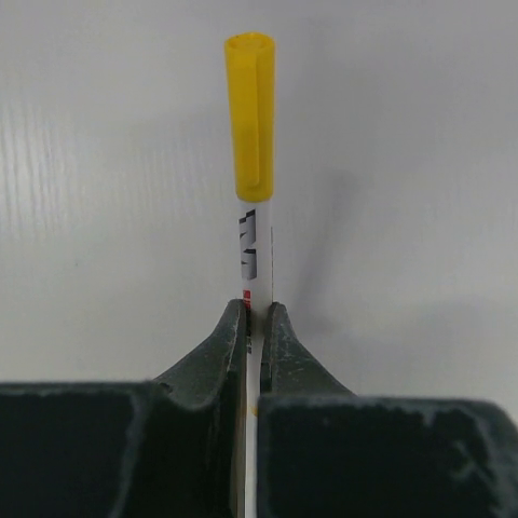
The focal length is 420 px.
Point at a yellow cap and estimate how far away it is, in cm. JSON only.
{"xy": [250, 51], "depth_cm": 9.7}
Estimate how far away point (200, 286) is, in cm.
18.8
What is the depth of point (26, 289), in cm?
17.8
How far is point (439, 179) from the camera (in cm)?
20.5
